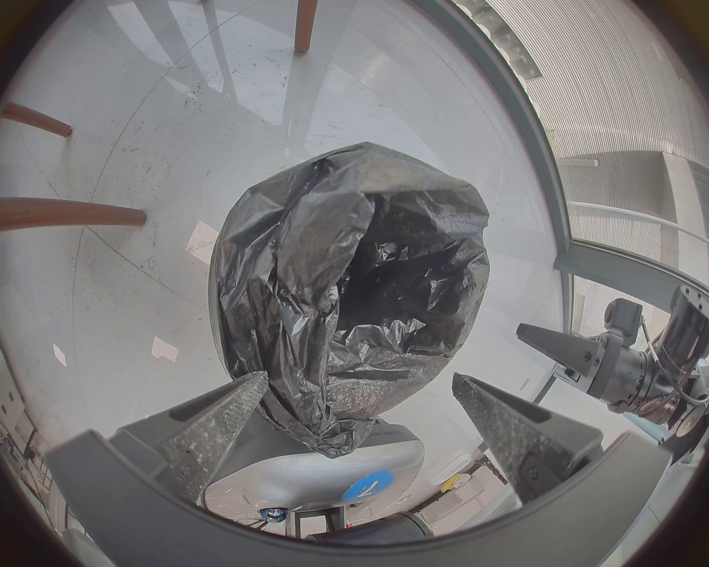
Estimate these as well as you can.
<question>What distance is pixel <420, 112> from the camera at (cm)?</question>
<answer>About 29.8 centimetres</answer>
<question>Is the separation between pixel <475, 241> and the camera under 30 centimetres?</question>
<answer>Yes</answer>
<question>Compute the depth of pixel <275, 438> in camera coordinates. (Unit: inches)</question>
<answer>About 10.2 inches</answer>
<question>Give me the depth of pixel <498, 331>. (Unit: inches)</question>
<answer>About 25.1 inches</answer>
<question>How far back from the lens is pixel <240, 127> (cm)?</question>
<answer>About 22.7 centimetres</answer>
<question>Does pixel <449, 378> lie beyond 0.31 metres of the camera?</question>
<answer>Yes</answer>
